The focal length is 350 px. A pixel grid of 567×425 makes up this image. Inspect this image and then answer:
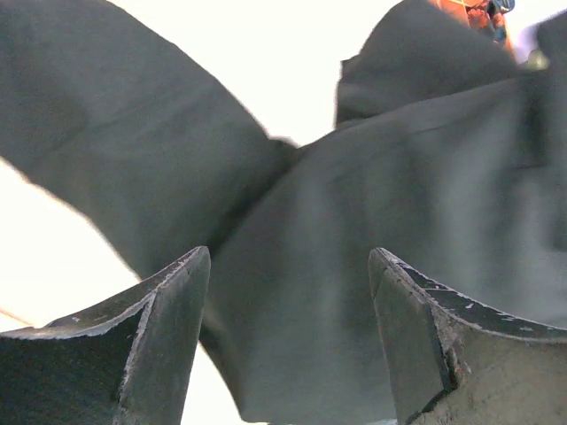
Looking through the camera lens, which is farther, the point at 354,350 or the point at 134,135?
the point at 134,135

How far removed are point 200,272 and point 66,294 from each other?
16.9cm

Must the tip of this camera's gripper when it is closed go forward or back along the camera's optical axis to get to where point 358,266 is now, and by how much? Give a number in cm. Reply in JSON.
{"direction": "forward", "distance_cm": 5.1}

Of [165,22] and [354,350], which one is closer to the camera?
[354,350]

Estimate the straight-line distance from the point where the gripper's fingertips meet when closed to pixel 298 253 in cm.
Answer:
5.7

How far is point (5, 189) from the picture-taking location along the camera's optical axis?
23.4cm

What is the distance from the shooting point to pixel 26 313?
23.0cm

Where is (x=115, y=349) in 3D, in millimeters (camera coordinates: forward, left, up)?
(71, 36, -28)

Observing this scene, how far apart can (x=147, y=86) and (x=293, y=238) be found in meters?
0.15

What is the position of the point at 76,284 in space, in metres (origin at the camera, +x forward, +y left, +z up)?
(0.249, 0.153, -0.052)

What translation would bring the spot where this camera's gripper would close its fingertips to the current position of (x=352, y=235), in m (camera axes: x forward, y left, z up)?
(0.052, -0.036, 0.006)

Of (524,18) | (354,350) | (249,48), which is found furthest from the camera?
(524,18)

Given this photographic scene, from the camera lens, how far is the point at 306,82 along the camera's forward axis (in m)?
0.41

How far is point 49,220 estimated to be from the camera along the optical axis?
0.804 ft

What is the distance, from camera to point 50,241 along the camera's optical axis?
0.799 feet

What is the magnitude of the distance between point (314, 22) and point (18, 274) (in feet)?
1.34

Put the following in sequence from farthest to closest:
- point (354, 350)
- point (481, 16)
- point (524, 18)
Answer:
point (524, 18) → point (481, 16) → point (354, 350)

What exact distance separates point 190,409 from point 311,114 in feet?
1.06

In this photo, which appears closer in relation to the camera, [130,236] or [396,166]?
[396,166]

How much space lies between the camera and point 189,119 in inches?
9.81

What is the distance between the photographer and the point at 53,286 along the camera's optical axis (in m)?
0.24

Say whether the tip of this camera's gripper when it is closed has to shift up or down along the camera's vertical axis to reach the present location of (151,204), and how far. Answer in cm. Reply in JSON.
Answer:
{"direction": "up", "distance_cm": 2.5}

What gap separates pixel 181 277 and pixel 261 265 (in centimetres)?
10.2

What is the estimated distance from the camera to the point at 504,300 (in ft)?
0.64

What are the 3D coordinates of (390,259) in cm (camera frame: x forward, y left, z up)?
(12.6, -3.7, -1.7)

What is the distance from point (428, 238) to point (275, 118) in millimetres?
235

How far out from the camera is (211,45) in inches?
13.54
